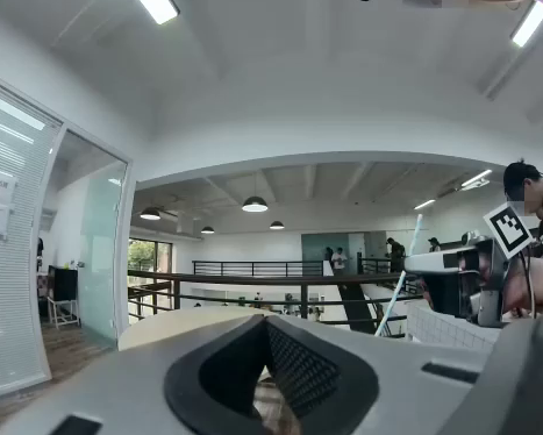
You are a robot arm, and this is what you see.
Which of the two, the spot at pixel (409, 313) or the spot at pixel (251, 173), is further from the camera?
a: the spot at pixel (251, 173) b: the spot at pixel (409, 313)
a: the spot at pixel (251, 173)
Report the depth value at the spot at pixel (240, 140).
a: 178 centimetres b: 83 centimetres
a: 178 centimetres
How much distance separates the camera from the spot at pixel (286, 245)?
a: 3088 centimetres b: 700 centimetres c: 1470 centimetres
b: 700 centimetres
